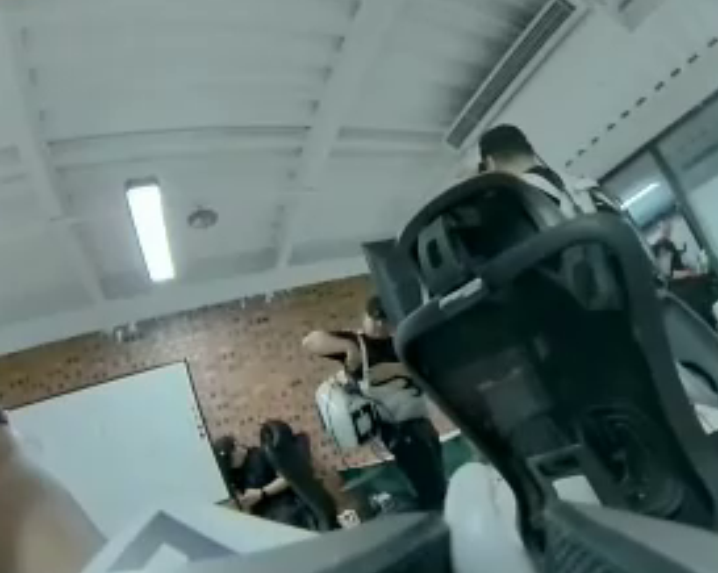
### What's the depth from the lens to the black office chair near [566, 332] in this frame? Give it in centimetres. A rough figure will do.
55 centimetres

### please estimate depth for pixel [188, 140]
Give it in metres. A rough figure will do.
2.59 metres

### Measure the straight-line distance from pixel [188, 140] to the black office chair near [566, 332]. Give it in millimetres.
2694 millimetres

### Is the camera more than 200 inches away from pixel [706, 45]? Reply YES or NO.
NO

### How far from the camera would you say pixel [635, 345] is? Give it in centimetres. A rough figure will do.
48 centimetres

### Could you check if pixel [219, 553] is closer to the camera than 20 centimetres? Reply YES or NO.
YES

